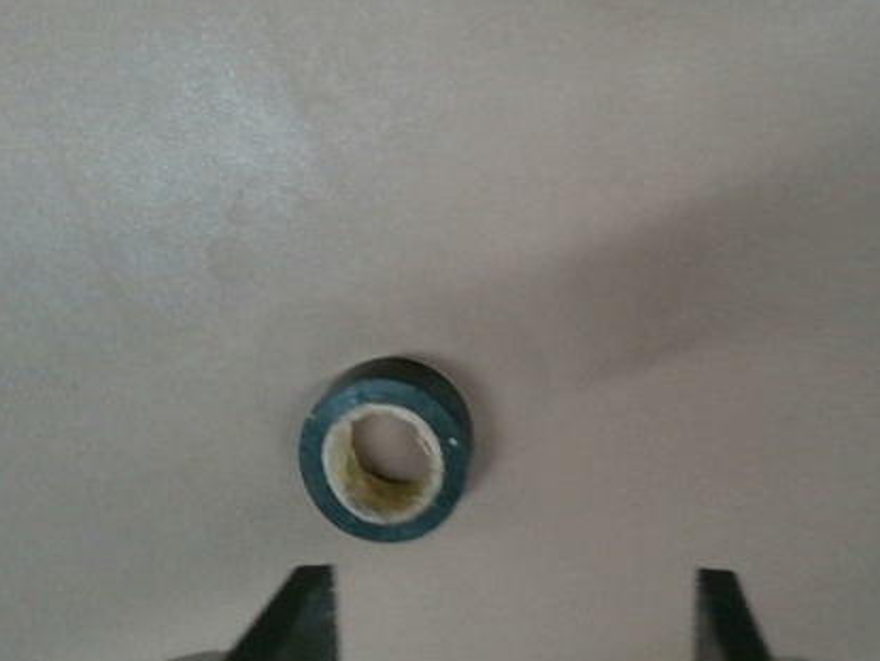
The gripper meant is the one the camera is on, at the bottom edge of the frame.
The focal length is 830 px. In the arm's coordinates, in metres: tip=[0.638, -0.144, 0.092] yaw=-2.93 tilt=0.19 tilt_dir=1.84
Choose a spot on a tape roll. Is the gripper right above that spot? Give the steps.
Tape roll: pixel (368, 504)
Spot straight below the gripper: (528, 440)
Error right in the picture ≈ -0.048 m
Error up in the picture ≈ -0.013 m
Picture right, in the arm's axes = (cos(yaw), sin(yaw)) = (cos(-2.93), sin(-2.93)) = (-0.978, -0.210)
Picture up, in the arm's axes = (-sin(yaw), cos(yaw)) = (0.210, -0.978)
Move = error right × picture right + error up × picture up = -0.048 × (-0.978, -0.210) + (-0.013) × (0.210, -0.978) = (0.044, 0.023) m
New position = tip + move = (0.638, -0.144) + (0.044, 0.023) = (0.682, -0.121) m
Distance to move = √(0.044² + 0.023²) = 0.050 m
Lined up (within 0.02 m)? 0.050 ≥ 0.02, so no
